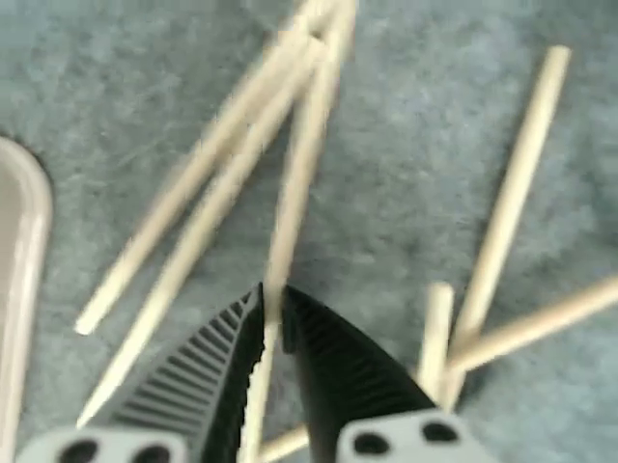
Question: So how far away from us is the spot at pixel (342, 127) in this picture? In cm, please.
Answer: Looks like 11.1 centimeters.

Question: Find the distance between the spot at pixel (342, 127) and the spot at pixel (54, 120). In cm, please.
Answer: It's about 8.0 centimeters.

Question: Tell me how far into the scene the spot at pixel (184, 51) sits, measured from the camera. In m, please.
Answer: It's roughly 0.112 meters from the lens.

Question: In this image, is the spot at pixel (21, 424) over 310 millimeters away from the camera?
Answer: nope

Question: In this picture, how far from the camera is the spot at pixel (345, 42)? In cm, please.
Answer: It's about 10.6 centimeters away.

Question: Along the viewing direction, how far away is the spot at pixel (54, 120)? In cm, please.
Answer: The depth is 12.2 centimeters.

